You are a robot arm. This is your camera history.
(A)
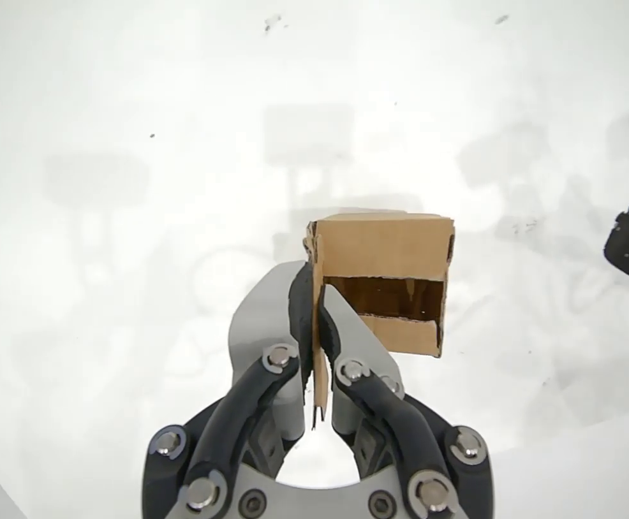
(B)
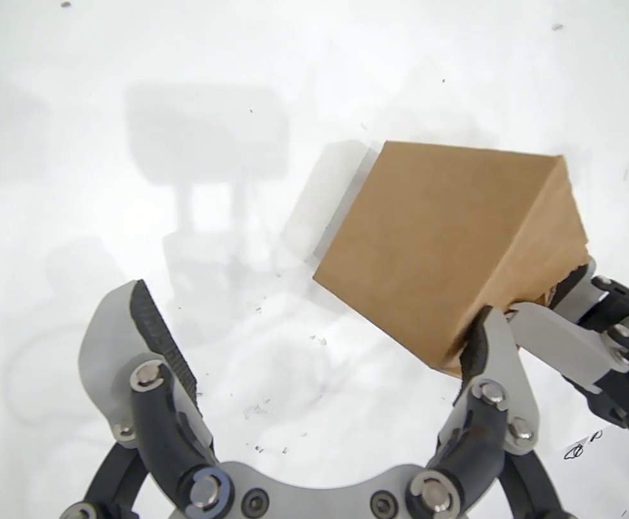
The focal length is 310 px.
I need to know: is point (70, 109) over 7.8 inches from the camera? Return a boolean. false
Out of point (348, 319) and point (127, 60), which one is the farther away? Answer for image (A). Of point (348, 319) and point (127, 60), the camera is farther from point (127, 60).
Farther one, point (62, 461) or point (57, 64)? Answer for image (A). Measured from the camera, the farther of point (62, 461) and point (57, 64) is point (62, 461).
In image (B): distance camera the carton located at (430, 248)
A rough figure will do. The depth of the carton located at (430, 248) is 5 inches.
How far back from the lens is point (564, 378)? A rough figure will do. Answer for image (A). Measured from the camera, point (564, 378) is 13 inches away.
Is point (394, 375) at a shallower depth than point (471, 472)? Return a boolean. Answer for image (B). false
